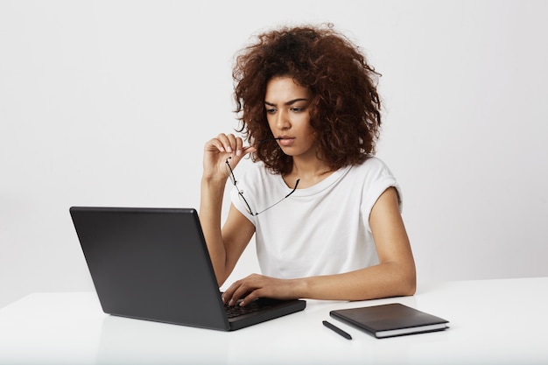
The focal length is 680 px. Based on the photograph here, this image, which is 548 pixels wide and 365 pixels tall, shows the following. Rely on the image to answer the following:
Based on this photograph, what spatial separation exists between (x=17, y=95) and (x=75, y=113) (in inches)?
11.6

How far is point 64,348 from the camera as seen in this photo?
50.1 inches

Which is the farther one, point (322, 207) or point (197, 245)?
point (322, 207)

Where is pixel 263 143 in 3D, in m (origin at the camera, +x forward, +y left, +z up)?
(2.30, 0.03, 0.13)

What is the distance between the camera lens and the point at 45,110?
3.32 metres

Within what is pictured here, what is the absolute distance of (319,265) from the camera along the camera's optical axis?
7.04ft

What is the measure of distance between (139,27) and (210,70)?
0.41 m

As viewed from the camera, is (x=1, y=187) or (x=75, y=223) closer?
(x=75, y=223)

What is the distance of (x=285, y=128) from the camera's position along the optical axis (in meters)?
2.05

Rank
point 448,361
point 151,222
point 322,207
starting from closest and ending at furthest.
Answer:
point 448,361 < point 151,222 < point 322,207

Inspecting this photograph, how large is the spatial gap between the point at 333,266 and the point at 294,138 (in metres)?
0.43

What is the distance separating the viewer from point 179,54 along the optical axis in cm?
331

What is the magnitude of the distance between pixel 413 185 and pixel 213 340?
213cm

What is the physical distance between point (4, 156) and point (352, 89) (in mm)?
1953

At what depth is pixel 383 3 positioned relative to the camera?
3.24 m

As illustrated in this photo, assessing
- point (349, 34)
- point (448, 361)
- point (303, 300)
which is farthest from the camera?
point (349, 34)

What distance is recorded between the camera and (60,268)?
3.40 metres

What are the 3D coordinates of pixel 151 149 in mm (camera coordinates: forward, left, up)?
(3297, 592, 161)

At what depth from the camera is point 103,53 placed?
331 cm

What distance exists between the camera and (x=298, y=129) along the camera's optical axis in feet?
6.77

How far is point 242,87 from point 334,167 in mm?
413

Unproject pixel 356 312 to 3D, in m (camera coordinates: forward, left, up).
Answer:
(1.39, -0.17, -0.26)

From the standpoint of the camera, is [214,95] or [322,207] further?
[214,95]
